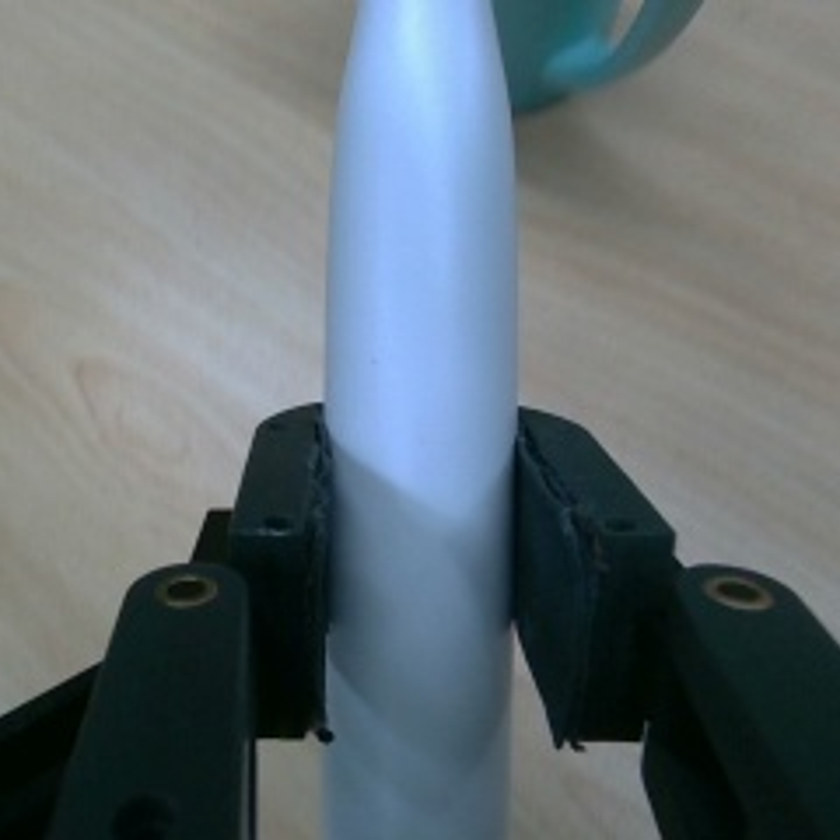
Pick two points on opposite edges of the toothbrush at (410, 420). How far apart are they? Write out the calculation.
True size: about 2.3 cm
Edges: (327, 420), (512, 420)
Apparent size = 512 - 327 = 185 px
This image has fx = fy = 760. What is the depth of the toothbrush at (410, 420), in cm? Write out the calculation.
Distance = focal length * true size / apparent size = 760 * 2.3 / 185 = 9.4 cm
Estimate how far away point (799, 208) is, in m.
0.206
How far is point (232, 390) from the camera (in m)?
0.209
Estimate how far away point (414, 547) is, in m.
0.091
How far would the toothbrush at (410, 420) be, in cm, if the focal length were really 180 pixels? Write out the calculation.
Distance = focal length * true size / apparent size = 180 * 2.3 / 185 = 2.2 cm
